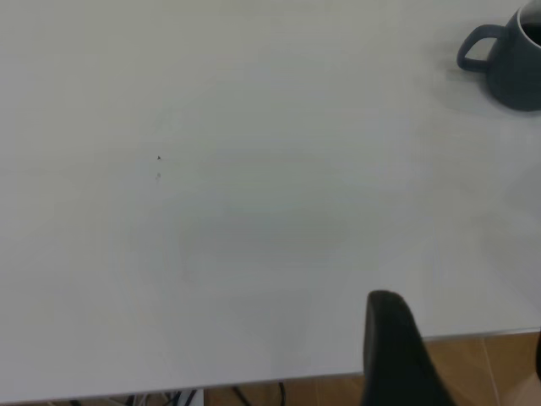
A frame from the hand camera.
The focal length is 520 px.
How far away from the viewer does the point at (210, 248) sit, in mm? About 502 mm.
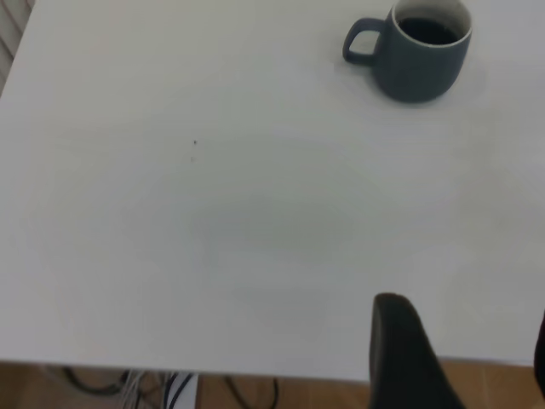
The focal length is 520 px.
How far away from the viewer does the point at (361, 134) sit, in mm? About 555 mm.
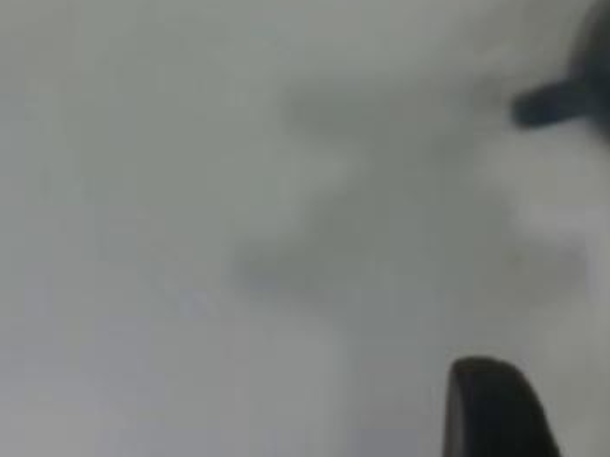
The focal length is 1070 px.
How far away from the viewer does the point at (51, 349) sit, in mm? About 566 mm.
